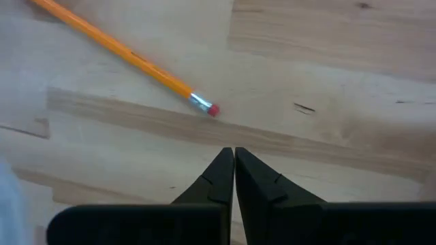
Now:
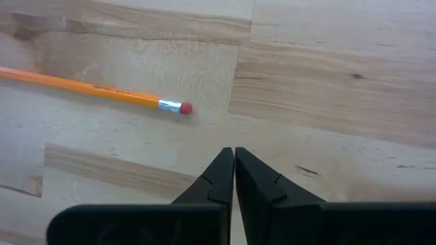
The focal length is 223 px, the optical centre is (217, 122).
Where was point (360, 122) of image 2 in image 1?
[362, 56]
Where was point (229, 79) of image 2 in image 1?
[228, 13]
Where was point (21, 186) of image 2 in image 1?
[29, 129]
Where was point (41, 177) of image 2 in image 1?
[46, 119]
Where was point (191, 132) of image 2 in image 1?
[189, 71]
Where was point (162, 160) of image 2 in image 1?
[162, 100]
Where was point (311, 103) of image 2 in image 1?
[313, 38]
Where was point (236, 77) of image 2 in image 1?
[234, 10]
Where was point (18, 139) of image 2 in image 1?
[19, 82]
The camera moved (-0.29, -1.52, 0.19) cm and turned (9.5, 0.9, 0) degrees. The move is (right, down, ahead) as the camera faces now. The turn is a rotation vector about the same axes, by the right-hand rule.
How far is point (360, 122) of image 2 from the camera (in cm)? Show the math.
Match in image 1: (362, 56)
Lens distortion: small
With the camera's turn undone = (362, 56) rotated by (-9.5, -0.9, 0) degrees = (352, 95)
Parallax in y = 95 - 122 = -27 px
Pixels from centre = 95 - 122 = -27 px
Depth = (focal length * move down - pixels from centre * move ahead) / parallax = (223 * (-1.52) - (-27) * 0.19) / (-27) = (-338.96 - (-5.13)) / (-27) = -333.83 / (-27) = 12.4 cm
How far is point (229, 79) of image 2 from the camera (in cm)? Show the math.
Match in image 1: (228, 13)
Lens distortion: small
With the camera's turn undone = (228, 13) rotated by (-9.5, -0.9, 0) degrees = (224, 56)
Parallax in y = 56 - 79 = -23 px
Pixels from centre = 56 - 122 = -66 px
Depth = (focal length * move down - pixels from centre * move ahead) / parallax = (223 * (-1.52) - (-66) * 0.19) / (-23) = (-338.96 - (-12.54)) / (-23) = -326.42 / (-23) = 14.2 cm
